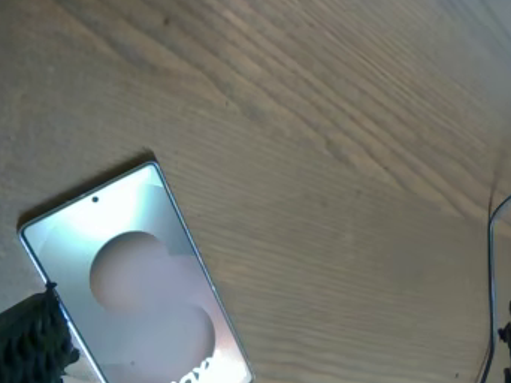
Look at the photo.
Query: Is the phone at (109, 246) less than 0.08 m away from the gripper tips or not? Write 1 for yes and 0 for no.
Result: 0
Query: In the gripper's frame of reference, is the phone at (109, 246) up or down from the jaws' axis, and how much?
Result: down: 0.088 m
